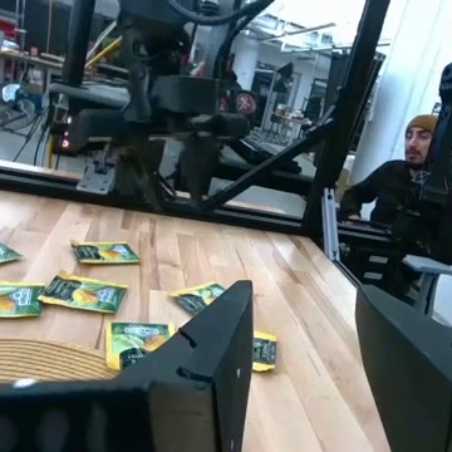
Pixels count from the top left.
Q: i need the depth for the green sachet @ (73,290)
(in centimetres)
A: 44
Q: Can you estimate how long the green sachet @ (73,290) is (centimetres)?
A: 8
